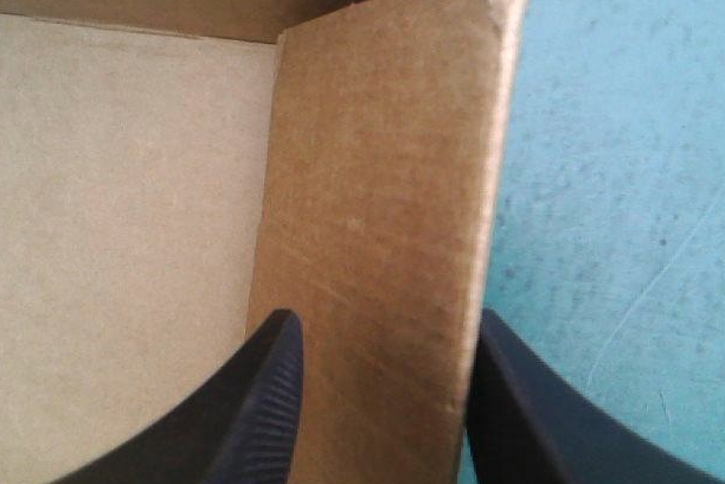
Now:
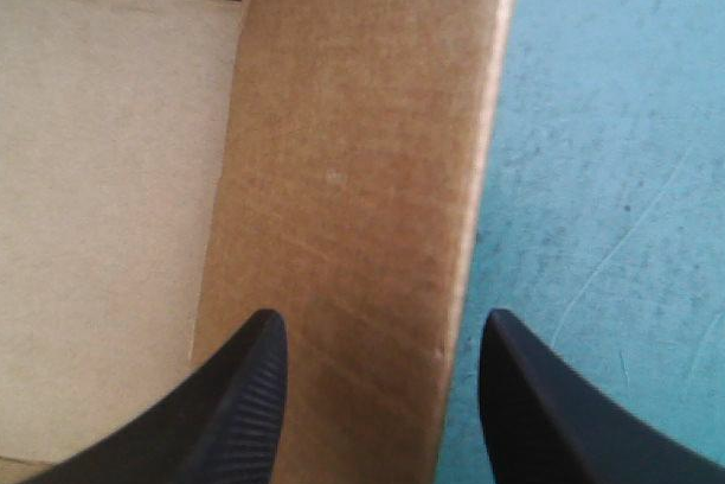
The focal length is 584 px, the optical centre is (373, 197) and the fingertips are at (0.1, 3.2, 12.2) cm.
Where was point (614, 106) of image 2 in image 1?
[646, 139]
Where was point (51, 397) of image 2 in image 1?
[83, 436]
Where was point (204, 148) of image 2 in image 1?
[230, 189]
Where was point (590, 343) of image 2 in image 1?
[628, 381]
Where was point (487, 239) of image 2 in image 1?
[518, 274]
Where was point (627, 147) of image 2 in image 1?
[661, 180]
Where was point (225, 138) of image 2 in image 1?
[263, 183]
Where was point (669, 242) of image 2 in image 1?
[708, 276]
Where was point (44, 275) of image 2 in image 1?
[76, 316]
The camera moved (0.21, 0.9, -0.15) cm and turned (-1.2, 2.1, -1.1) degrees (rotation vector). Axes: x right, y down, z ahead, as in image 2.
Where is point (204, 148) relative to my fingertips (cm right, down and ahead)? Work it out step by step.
In image 1: (230, 189)
Lens distortion: small
Corrected for the turn = (230, 189) rotated by (1.2, -2.1, 1.1) degrees = (207, 174)
Shift in y = 174 - 148 = 26 px
Pixels from centre = 174 - 197 = -23 px
Depth = (focal length * move down - pixels from centre * move ahead) / shift = (584 * 0.9 - (-23) * (-0.15)) / 26 = (525.6 - 3.45) / 26 = 522.15 / 26 = 20.1 cm
Right of the camera = (x - centre x) * depth / focal length = (204 - 373) * 20.1 / 584 = -5.8 cm
Down from the camera = (y - centre y) * depth / focal length = (148 - 197) * 20.1 / 584 = -1.7 cm
Offset = (right, down, depth) - fingertips = (-5.8, -1.7, 20.1) - (0.1, 3.2, 12.2) = (-5.9, -4.9, 7.9) cm
Between the fingers? no
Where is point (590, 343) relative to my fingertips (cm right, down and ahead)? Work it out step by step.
In image 1: (628, 381)
Lens distortion: small
Corrected for the turn = (628, 381) rotated by (1.2, -2.1, 1.1) degrees = (598, 370)
Shift in y = 370 - 343 = 27 px
Pixels from centre = 370 - 197 = 173 px
Depth = (focal length * move down - pixels from centre * move ahead) / shift = (584 * 0.9 - 173 * (-0.15)) / 27 = (525.6 - (-25.95)) / 27 = 551.55 / 27 = 20.4 cm
Right of the camera = (x - centre x) * depth / focal length = (590 - 373) * 20.4 / 584 = 7.6 cm
Down from the camera = (y - centre y) * depth / focal length = (343 - 197) * 20.4 / 584 = 5.1 cm
Offset = (right, down, depth) - fingertips = (7.6, 5.1, 20.4) - (0.1, 3.2, 12.2) = (7.5, 1.9, 8.2) cm
Between the fingers? no
